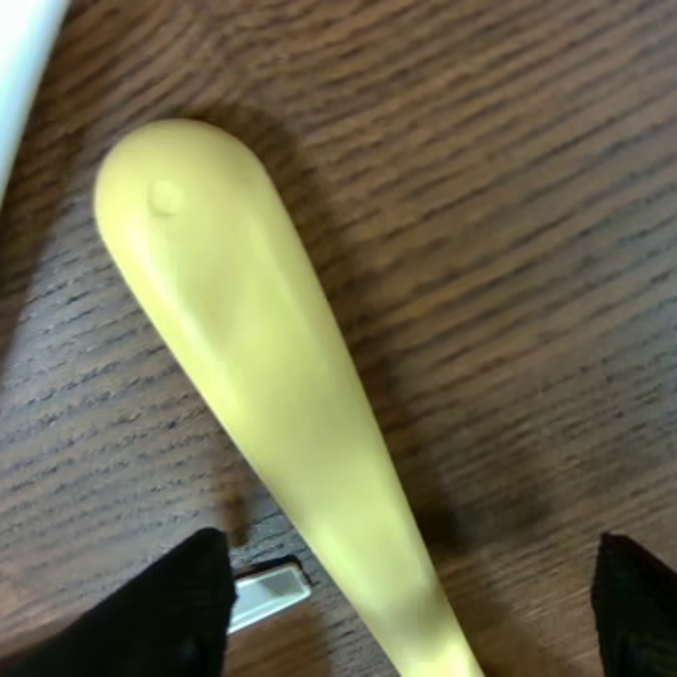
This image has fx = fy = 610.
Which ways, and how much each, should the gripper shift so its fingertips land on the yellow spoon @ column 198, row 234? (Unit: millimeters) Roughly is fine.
left: 26; up: 52; back: 0
